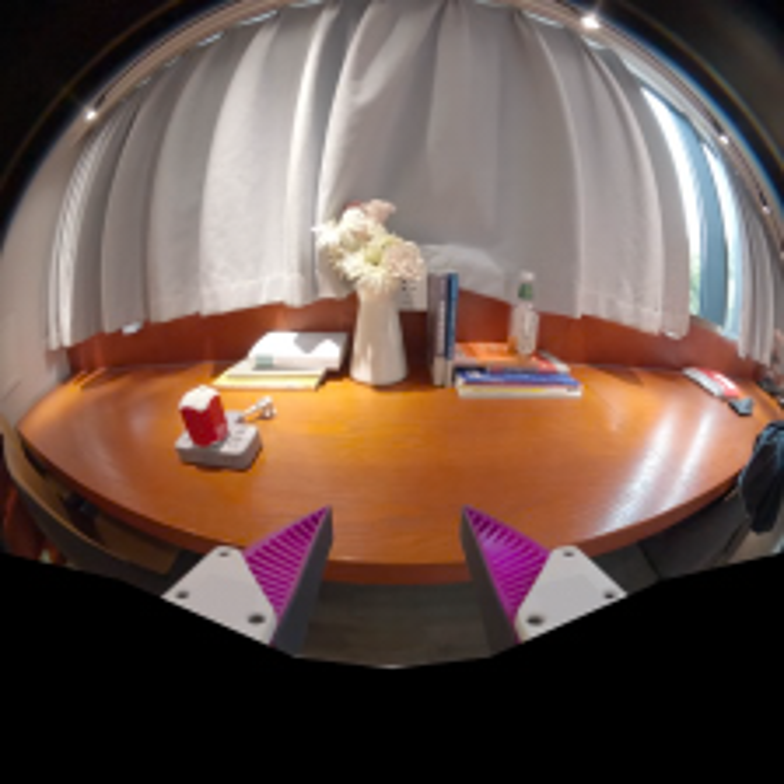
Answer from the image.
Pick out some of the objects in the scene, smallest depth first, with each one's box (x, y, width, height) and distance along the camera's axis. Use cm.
- red charger: [178, 385, 50, 63], 35.4 cm
- white flower: [382, 242, 42, 38], 50.9 cm
- white flower: [312, 220, 31, 32], 51.0 cm
- white flower: [364, 200, 32, 24], 54.7 cm
- book: [427, 273, 21, 112], 58.5 cm
- clear spray bottle: [508, 273, 31, 84], 61.2 cm
- book: [455, 368, 126, 20], 61.5 cm
- white vase: [350, 287, 56, 98], 61.7 cm
- book: [210, 357, 116, 31], 65.3 cm
- book: [248, 332, 98, 39], 66.2 cm
- book: [452, 343, 118, 31], 66.9 cm

